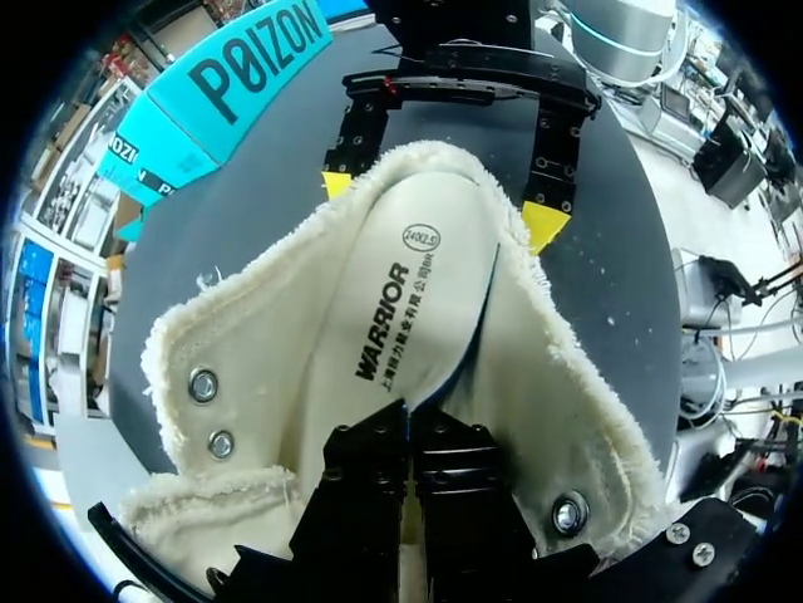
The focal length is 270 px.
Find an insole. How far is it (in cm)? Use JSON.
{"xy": [408, 300], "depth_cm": 10.2}
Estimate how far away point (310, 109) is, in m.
0.21
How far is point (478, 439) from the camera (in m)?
0.08
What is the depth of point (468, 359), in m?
0.10
